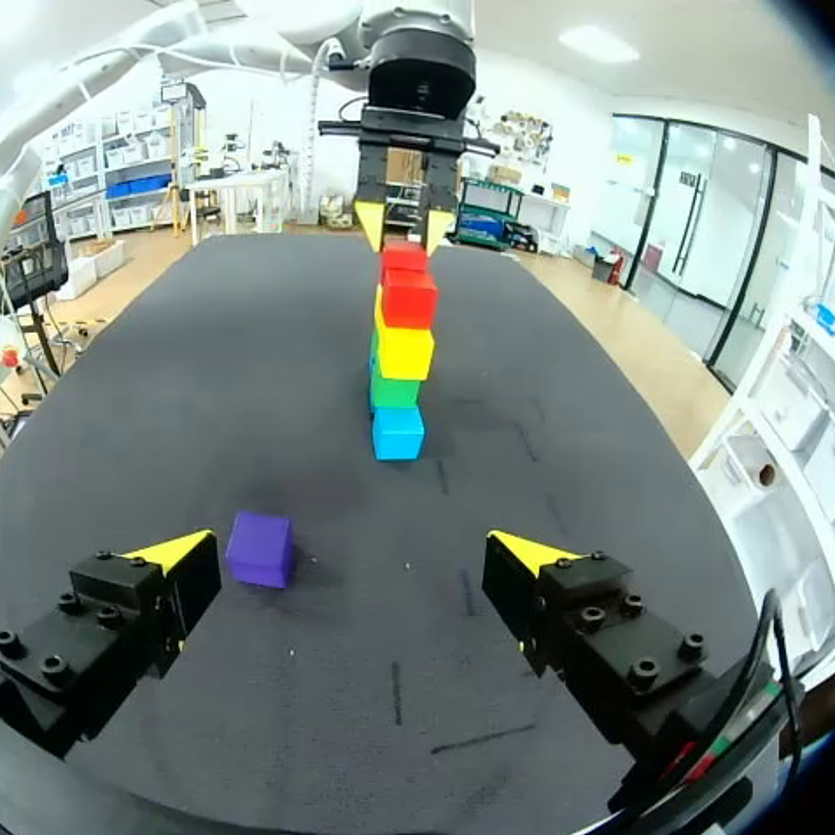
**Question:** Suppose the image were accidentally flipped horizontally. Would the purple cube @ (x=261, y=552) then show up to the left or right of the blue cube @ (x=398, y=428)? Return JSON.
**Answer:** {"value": "right"}

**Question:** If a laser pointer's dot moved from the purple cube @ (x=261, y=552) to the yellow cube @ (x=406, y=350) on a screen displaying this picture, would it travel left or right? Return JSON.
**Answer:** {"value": "right"}

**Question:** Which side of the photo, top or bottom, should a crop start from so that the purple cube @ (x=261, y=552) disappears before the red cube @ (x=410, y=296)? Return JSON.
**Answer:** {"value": "bottom"}

